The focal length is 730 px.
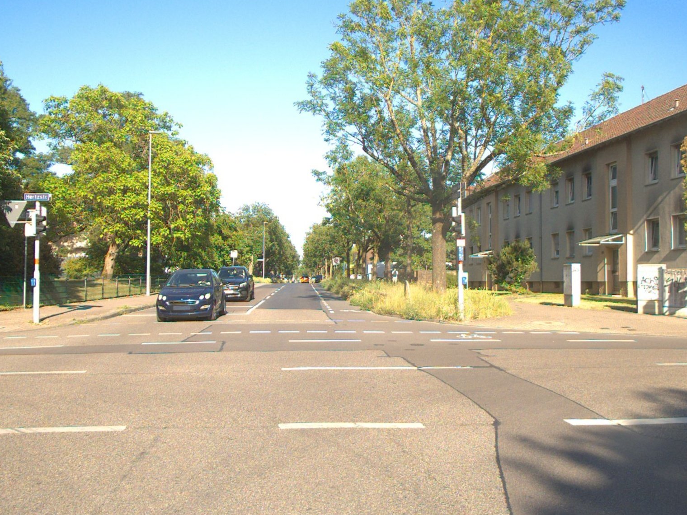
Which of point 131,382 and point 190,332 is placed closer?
point 131,382

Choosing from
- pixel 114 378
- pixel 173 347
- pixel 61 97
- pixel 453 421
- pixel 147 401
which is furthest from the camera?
pixel 61 97

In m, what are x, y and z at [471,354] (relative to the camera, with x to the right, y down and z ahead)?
(2.21, 1.59, 12.70)

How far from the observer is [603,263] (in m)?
35.8

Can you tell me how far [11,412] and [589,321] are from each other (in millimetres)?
16193

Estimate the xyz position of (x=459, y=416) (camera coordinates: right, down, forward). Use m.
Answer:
(1.21, 1.59, 7.69)

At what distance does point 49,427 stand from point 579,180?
3570cm

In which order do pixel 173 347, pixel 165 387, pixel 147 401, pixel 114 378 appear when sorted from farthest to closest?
pixel 173 347 → pixel 114 378 → pixel 165 387 → pixel 147 401

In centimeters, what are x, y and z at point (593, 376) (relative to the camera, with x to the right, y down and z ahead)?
(348, 157, 1027)

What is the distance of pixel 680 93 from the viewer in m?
34.8

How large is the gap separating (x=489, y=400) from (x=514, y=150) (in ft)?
52.7

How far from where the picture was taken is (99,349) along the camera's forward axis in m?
13.6

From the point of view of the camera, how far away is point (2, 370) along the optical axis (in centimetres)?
1086

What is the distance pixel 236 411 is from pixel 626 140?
3020 cm

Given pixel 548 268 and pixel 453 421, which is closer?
pixel 453 421

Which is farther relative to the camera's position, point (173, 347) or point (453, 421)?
point (173, 347)

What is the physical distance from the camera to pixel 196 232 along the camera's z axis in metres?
43.2

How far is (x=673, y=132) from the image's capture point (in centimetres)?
3039

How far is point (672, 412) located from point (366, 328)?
10543 millimetres

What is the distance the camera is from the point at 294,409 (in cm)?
790

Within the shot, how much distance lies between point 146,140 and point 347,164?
15436mm

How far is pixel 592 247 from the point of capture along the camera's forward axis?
125ft

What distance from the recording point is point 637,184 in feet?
109
